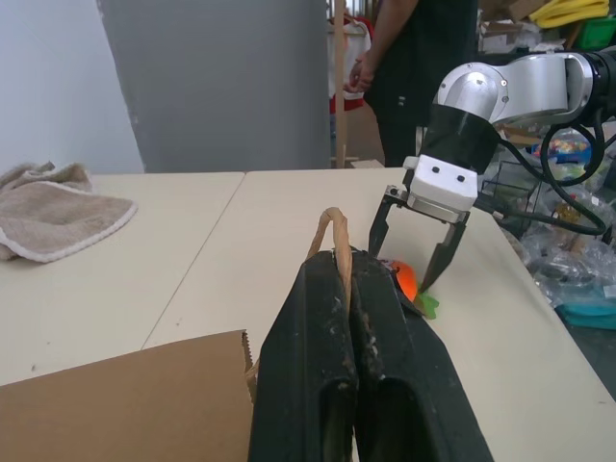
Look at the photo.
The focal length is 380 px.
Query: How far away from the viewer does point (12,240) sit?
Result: 45.6 cm
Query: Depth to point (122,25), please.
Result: 82.3 cm
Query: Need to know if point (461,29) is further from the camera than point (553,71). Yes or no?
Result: Yes
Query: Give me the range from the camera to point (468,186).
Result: 28.2 cm
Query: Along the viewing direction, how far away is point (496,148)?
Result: 33.1 cm
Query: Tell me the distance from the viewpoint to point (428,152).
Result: 32.5 cm
